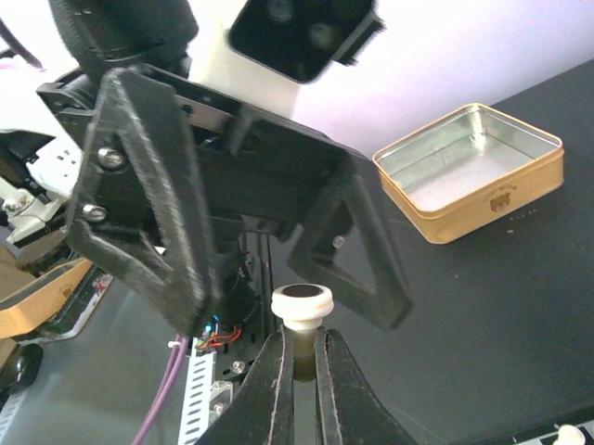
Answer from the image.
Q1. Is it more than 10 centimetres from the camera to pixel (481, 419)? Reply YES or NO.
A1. YES

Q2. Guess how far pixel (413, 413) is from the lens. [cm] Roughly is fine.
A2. 33

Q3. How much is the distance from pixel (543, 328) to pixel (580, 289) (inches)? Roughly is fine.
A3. 2

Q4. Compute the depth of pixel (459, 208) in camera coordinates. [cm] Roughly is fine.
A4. 42

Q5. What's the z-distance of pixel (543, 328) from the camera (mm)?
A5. 330

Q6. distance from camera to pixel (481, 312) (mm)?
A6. 368

